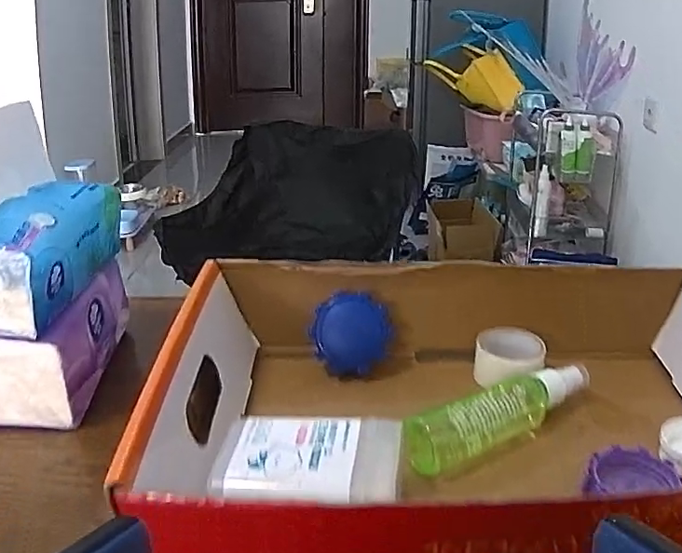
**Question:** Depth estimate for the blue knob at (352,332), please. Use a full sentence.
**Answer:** From the lens, the blue knob at (352,332) is about 42.7 centimeters away.

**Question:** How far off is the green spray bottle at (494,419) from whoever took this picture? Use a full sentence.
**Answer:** In camera coordinates, the green spray bottle at (494,419) has a depth of 35.8 centimeters.

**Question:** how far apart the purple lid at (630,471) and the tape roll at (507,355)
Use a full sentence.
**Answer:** Measured point to point, the purple lid at (630,471) and the tape roll at (507,355) are 13.6 centimeters apart.

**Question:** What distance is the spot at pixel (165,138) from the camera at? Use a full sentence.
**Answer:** Along the camera's viewing axis, the spot at pixel (165,138) is 397.1 centimeters out.

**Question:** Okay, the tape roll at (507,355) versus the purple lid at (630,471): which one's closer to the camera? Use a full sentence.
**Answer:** Comparing the tape roll at (507,355) and the purple lid at (630,471), the smaller distance from the camera belongs to the purple lid.

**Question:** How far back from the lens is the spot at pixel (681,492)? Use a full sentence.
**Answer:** The range from the camera to the spot at pixel (681,492) is 23.4 centimeters.

